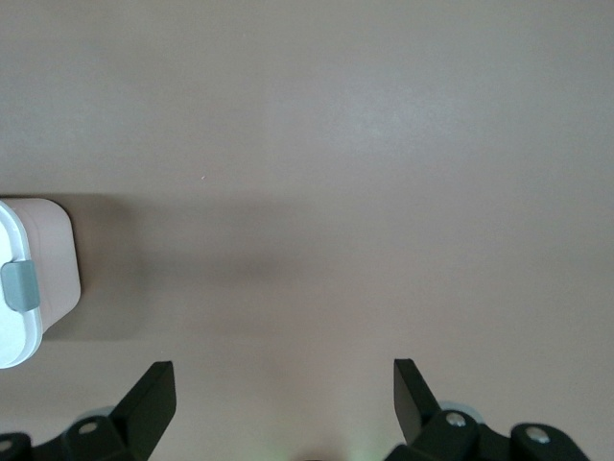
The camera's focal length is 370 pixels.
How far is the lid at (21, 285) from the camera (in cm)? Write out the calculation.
Actual size ≈ 18.8 cm
Opposite edges: (21, 223), (21, 362)
Size in pixels = 362 - 223 = 139 px
Distance from the camera = focal length · actual size / size in pixels = 370 · 18.8 / 139 = 50.0 cm
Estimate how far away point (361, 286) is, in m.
0.613
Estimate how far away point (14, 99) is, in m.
0.564
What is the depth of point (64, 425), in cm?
69.0
